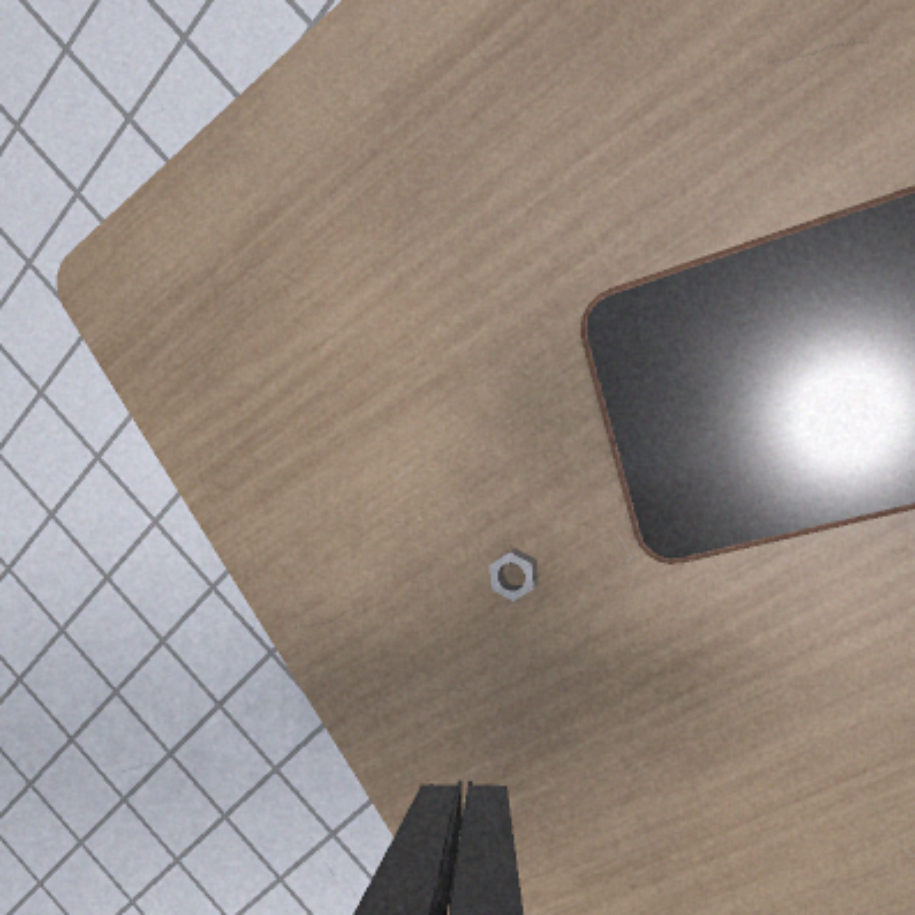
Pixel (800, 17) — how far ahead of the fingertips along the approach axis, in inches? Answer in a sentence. The fingertips would come level with pixel (800, 17) after a forward move of 3.4 in.
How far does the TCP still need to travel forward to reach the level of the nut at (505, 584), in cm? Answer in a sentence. Along where the gripper points, the separation between its tips and the nut at (505, 584) is 9.7 cm.
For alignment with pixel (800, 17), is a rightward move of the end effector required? yes
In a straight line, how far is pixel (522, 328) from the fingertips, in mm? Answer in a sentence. Distance from the claw tips to pixel (522, 328) is estimated at 134 mm.
